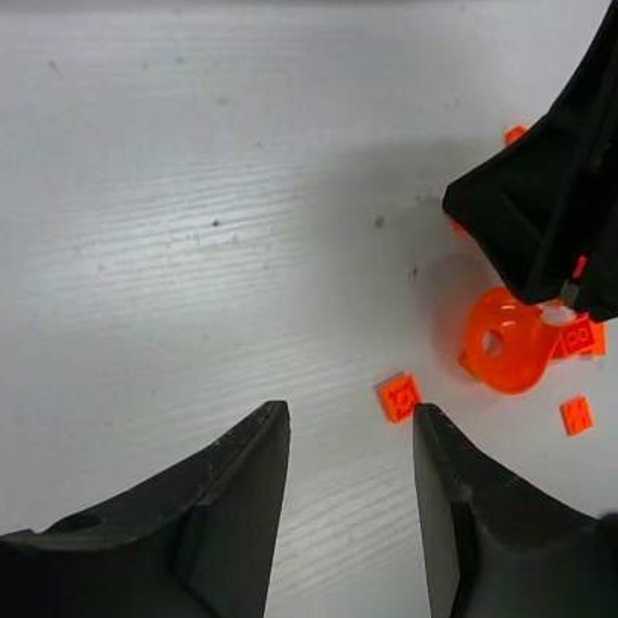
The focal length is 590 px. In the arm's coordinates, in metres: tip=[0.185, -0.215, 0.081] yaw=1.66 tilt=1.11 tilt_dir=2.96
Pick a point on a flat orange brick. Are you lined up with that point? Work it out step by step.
Flat orange brick: pixel (398, 397)
Where the gripper would land if lowered straight down: (264, 423)
Gap right in the picture: about 0.056 m
Gap up in the picture: about 0.012 m
Picture right, in the arm's axes = (cos(yaw), sin(yaw)) = (cos(1.66), sin(1.66)) = (-0.089, 0.996)
Picture up, in the arm's axes = (-sin(yaw), cos(yaw)) = (-0.996, -0.089)
Move = gap right * picture right + gap up * picture up = 0.056 * (-0.089, 0.996) + 0.012 * (-0.996, -0.089) = (-0.017, 0.055) m
Goal = tip + move = (0.185, -0.215) + (-0.017, 0.055) = (0.168, -0.160) m
Length of the move = sqrt((-0.017)^2 + 0.055^2) = 0.058 m
Lined up (within 0.02 m)? 0.058 >= 0.02, so no
